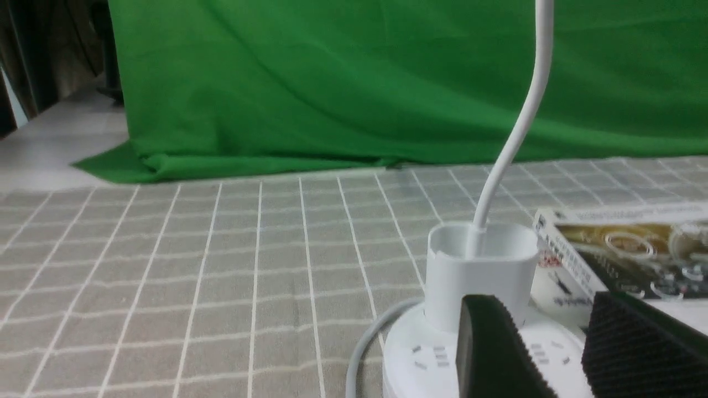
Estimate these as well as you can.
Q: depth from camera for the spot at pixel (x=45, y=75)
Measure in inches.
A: 50.5 in
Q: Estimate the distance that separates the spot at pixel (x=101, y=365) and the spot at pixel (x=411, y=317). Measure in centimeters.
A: 21.8 cm
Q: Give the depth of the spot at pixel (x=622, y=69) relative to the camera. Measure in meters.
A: 0.638 m
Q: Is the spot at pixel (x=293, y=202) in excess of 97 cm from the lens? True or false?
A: false
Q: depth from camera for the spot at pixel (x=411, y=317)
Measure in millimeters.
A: 349 mm
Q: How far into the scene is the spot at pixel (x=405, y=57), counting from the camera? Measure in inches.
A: 24.0 in
